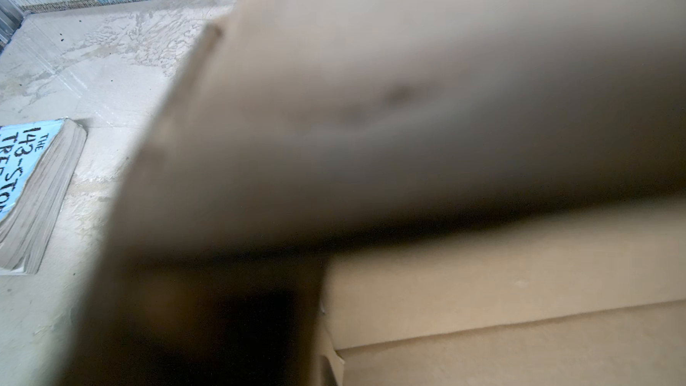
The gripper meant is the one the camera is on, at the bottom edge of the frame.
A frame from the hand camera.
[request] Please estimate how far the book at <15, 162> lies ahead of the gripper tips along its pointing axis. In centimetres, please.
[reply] The book at <15, 162> is 15.4 cm ahead.
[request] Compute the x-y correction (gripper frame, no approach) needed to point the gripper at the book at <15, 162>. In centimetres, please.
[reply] It's 24.2 cm left and 3.4 cm up.
